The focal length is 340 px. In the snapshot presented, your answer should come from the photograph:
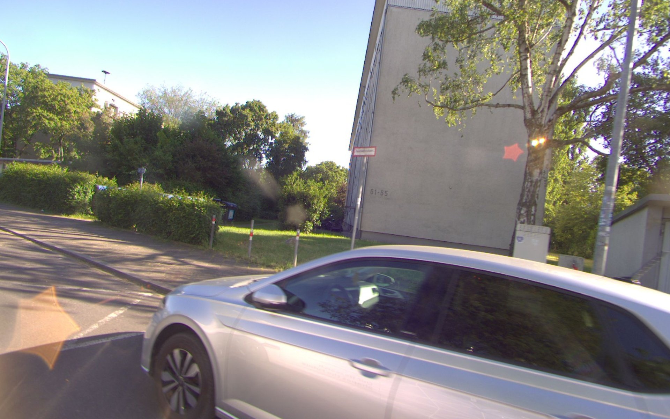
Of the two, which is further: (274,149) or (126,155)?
(274,149)

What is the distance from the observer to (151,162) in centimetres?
2156

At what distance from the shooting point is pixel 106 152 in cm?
2375

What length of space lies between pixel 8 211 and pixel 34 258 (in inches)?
438

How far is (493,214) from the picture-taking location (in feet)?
67.1

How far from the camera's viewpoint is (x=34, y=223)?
11800 mm

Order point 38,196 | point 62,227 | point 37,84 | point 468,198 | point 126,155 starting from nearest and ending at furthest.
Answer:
point 62,227, point 38,196, point 468,198, point 126,155, point 37,84

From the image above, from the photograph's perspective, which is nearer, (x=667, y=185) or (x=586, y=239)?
(x=667, y=185)

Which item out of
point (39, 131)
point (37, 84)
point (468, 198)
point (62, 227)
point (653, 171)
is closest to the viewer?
point (62, 227)

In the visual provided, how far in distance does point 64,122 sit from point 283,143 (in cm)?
2685

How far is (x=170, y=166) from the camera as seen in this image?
20.8 meters

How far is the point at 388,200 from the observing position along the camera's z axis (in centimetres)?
2047

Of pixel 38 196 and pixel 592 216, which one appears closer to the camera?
pixel 38 196

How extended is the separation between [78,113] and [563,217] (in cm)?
6059

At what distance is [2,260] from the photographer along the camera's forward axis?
6.40 m

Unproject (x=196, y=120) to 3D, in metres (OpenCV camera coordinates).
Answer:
(-9.54, -6.48, 23.54)

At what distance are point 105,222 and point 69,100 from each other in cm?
3879

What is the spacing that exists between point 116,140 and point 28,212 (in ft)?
29.6

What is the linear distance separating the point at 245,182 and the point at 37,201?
14.3 meters

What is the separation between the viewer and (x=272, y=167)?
149 ft

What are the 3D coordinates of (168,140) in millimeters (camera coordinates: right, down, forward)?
(-12705, -5673, 26000)

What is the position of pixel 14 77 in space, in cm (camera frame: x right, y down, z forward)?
(-4067, -1723, 4354)

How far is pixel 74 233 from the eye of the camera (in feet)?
34.6
